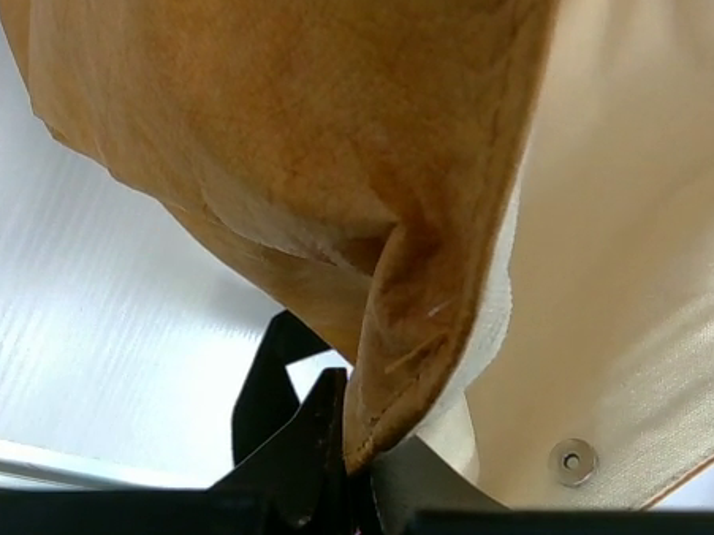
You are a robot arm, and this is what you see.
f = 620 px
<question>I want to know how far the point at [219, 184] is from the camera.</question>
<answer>11.2 centimetres.</answer>
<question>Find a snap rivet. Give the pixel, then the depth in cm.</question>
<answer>[570, 462], 18.3 centimetres</answer>
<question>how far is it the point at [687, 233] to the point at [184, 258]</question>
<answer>23.5 centimetres.</answer>
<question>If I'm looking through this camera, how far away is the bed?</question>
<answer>I can't see the bed here.</answer>
